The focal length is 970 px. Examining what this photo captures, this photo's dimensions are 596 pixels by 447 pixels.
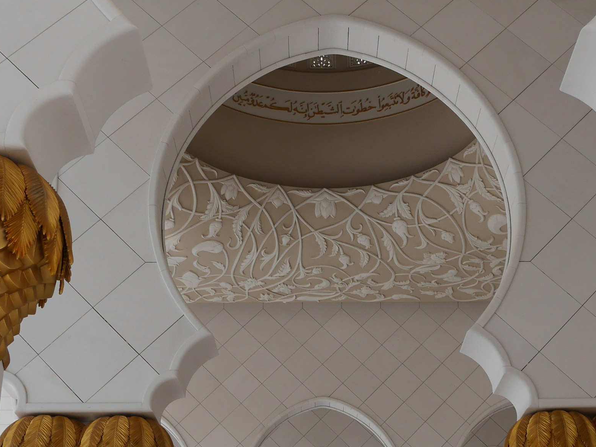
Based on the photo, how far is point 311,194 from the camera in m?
9.55

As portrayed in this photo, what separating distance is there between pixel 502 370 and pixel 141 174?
86.6 inches

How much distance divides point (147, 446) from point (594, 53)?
10.4 feet

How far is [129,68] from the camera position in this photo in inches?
124

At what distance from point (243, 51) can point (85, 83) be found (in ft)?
8.68

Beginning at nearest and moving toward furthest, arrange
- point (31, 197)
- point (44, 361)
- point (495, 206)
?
point (31, 197)
point (44, 361)
point (495, 206)

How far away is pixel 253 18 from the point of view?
18.8 feet

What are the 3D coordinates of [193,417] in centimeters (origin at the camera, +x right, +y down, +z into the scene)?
(-103, 193, 965)

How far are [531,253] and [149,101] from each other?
7.47ft

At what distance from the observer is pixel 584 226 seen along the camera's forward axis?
524cm

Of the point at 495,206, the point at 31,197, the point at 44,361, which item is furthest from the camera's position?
the point at 495,206

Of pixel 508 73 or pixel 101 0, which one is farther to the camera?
pixel 508 73

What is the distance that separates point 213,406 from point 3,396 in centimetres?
203

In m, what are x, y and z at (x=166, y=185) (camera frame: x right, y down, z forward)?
(-0.73, -0.21, 5.45)

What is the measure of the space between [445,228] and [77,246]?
5058 millimetres

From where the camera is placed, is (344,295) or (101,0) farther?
(344,295)

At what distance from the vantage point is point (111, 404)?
16.6 ft

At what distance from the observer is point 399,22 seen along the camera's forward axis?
5.69 m

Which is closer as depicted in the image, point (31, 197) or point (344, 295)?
point (31, 197)

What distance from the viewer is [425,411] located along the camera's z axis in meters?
9.57

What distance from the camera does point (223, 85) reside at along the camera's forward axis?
5.68 m

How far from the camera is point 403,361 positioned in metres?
9.97

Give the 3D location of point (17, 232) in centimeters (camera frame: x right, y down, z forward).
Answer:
(-81, 3, 286)
